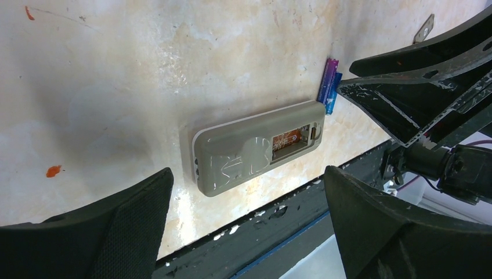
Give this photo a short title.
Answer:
Grey remote with open battery compartment
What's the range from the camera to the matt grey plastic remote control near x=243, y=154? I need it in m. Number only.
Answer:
0.177
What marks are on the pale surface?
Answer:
It has a few small reddish-orange spots and streaks.
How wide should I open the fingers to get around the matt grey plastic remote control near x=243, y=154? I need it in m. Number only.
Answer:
0.047
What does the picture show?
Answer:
A grey plastic device like a remote control lies face down with its battery compartment open on a pale, stained surface, next to small blue and purple cylinders, with black gripper parts around it.
